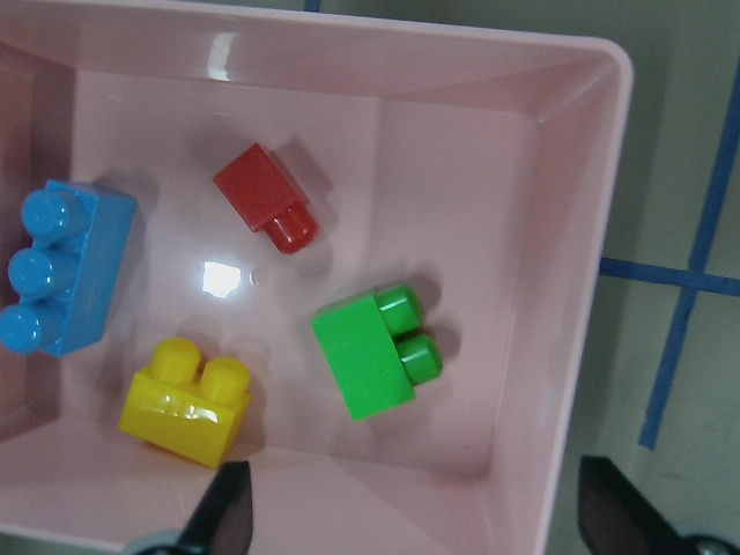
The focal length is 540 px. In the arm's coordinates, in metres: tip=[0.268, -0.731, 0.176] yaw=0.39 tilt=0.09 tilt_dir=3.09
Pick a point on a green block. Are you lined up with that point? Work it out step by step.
Green block: pixel (376, 370)
Where the gripper would land: (414, 361)
Gap right in the picture ≈ -0.022 m
Gap up in the picture ≈ -0.005 m
Picture right, in the arm's axes = (cos(yaw), sin(yaw)) = (cos(0.39), sin(0.39)) = (0.925, 0.380)
Picture up, in the arm's axes = (-sin(yaw), cos(yaw)) = (-0.380, 0.925)
Move = gap right · picture right + gap up · picture up = -0.022 · (0.925, 0.380) + (-0.005) · (-0.380, 0.925) = (-0.018, -0.013) m
New position = tip + move = (0.268, -0.731) + (-0.018, -0.013) = (0.250, -0.744) m
Length of the move = √((-0.018)² + (-0.013)²) = 0.022 m
Lined up (within 0.02 m)? 0.022 ≥ 0.02, so no
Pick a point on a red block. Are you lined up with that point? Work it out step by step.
Red block: pixel (258, 187)
Where the gripper would land: (414, 361)
Gap right in the picture ≈ -0.083 m
Gap up in the picture ≈ 0.098 m
Picture right, in the arm's axes = (cos(yaw), sin(yaw)) = (cos(0.39), sin(0.39)) = (0.925, 0.380)
Picture up, in the arm's axes = (-sin(yaw), cos(yaw)) = (-0.380, 0.925)
Move = gap right · picture right + gap up · picture up = -0.083 · (0.925, 0.380) + 0.098 · (-0.380, 0.925) = (-0.114, 0.059) m
New position = tip + move = (0.268, -0.731) + (-0.114, 0.059) = (0.154, -0.672) m
Length of the move = √((-0.114)² + 0.059²) = 0.128 m
Lined up (within 0.02 m)? 0.128 ≥ 0.02, so no
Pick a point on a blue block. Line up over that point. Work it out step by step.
Blue block: pixel (78, 222)
Where the gripper would land: (414, 361)
Gap right in the picture ≈ -0.185 m
Gap up in the picture ≈ 0.082 m
Picture right, in the arm's axes = (cos(yaw), sin(yaw)) = (cos(0.39), sin(0.39)) = (0.925, 0.380)
Picture up, in the arm's axes = (-sin(yaw), cos(yaw)) = (-0.380, 0.925)
Move = gap right · picture right + gap up · picture up = -0.185 · (0.925, 0.380) + 0.082 · (-0.380, 0.925) = (-0.202, 0.006) m
New position = tip + move = (0.268, -0.731) + (-0.202, 0.006) = (0.066, -0.725) m
Length of the move = √((-0.202)² + 0.006²) = 0.202 m
Lined up already (within 0.02 m)? 0.202 ≥ 0.02, so no
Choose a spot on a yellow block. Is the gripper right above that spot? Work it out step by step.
Yellow block: pixel (189, 415)
Where the gripper would land: (414, 361)
Gap right in the picture ≈ -0.132 m
Gap up in the picture ≈ -0.031 m
Picture right, in the arm's axes = (cos(yaw), sin(yaw)) = (cos(0.39), sin(0.39)) = (0.925, 0.380)
Picture up, in the arm's axes = (-sin(yaw), cos(yaw)) = (-0.380, 0.925)
Move = gap right · picture right + gap up · picture up = -0.132 · (0.925, 0.380) + (-0.031) · (-0.380, 0.925) = (-0.110, -0.079) m
New position = tip + move = (0.268, -0.731) + (-0.110, -0.079) = (0.158, -0.810) m
Length of the move = √((-0.110)² + (-0.079)²) = 0.135 m
Lined up (within 0.02 m)? 0.135 ≥ 0.02, so no
